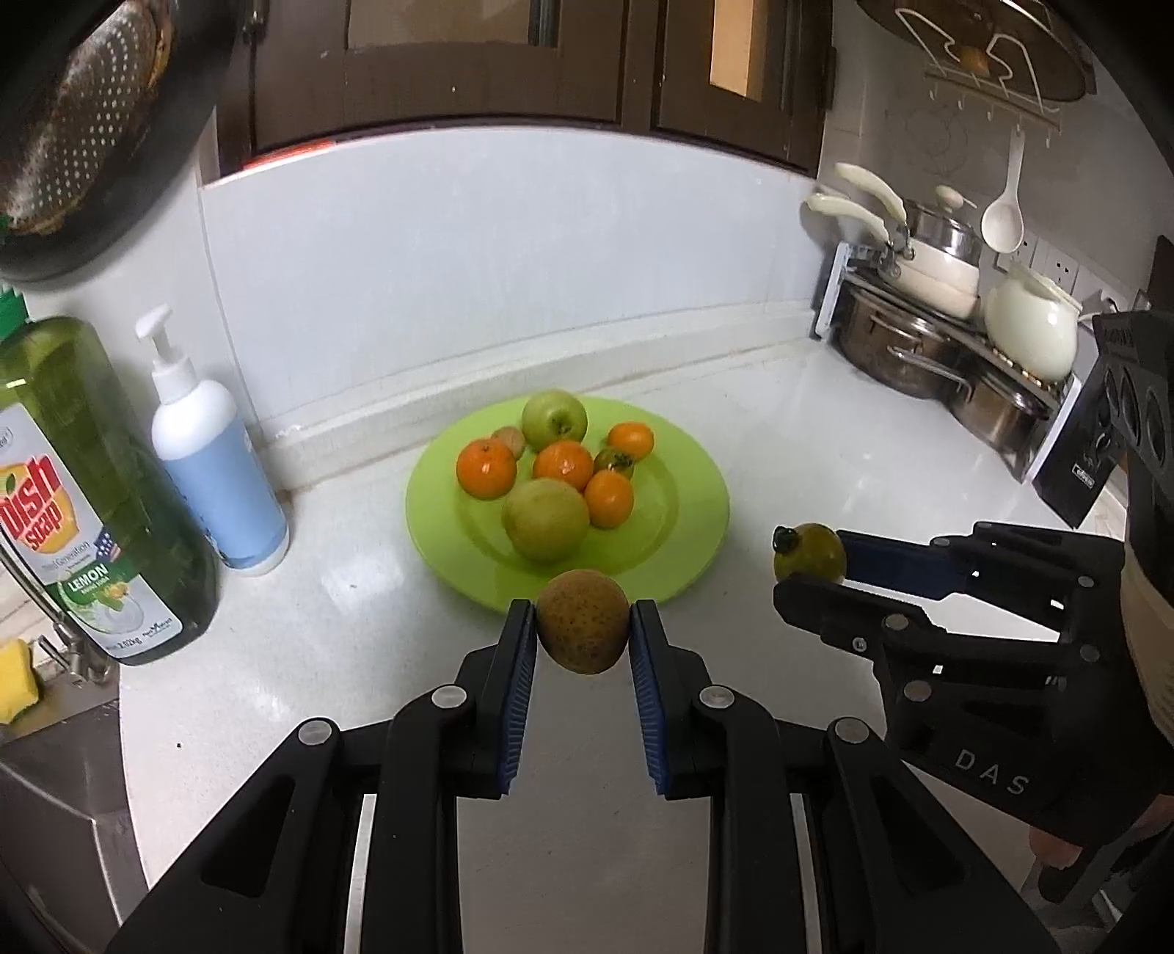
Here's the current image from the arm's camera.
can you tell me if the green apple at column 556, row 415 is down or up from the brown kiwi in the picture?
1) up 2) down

1)

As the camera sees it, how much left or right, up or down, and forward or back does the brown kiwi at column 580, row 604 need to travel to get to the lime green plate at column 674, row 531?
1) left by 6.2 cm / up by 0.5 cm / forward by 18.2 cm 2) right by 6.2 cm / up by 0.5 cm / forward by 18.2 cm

2)

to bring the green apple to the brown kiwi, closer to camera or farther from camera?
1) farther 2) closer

2)

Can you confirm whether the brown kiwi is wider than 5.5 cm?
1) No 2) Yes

1)

